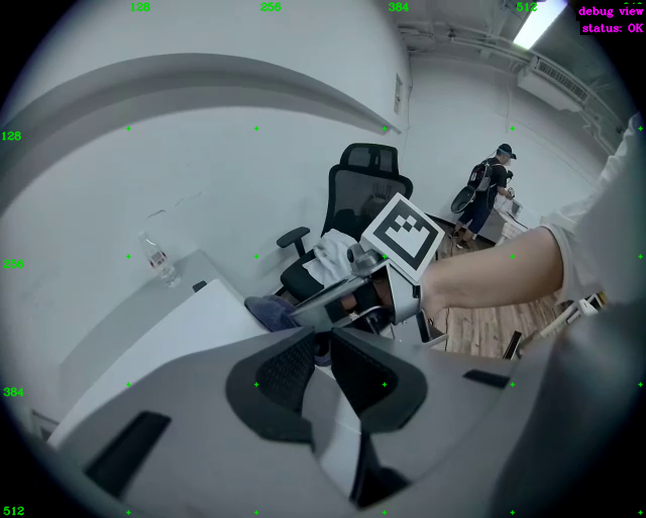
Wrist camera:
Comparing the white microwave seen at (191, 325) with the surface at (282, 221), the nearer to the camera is the white microwave seen at (191, 325).
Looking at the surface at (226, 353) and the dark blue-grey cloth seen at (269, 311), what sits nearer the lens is the surface at (226, 353).
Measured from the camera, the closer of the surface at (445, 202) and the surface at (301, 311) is the surface at (301, 311).
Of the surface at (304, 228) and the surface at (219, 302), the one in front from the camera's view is the surface at (219, 302).
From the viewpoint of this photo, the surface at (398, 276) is 12 cm away.
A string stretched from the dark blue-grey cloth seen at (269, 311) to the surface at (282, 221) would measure 94 cm.
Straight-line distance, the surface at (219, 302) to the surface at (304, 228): 91 cm.
